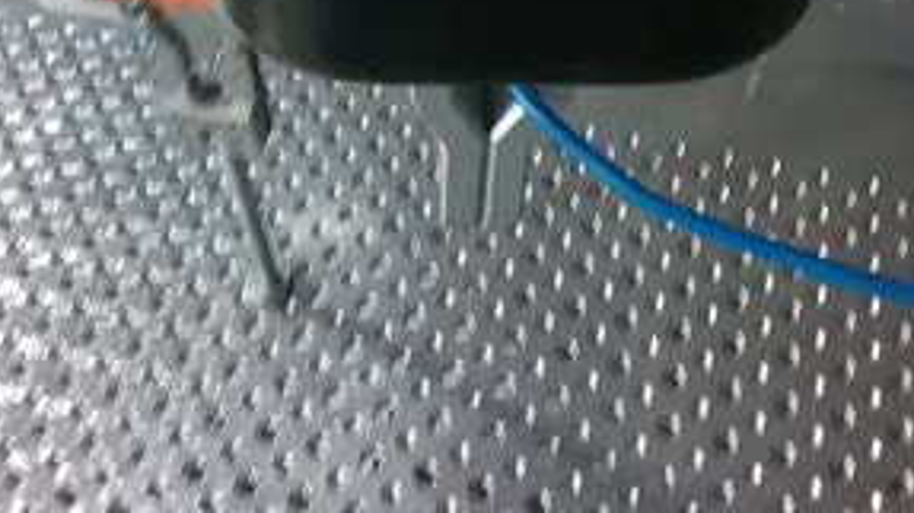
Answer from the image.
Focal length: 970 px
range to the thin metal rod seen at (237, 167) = 324 millimeters.
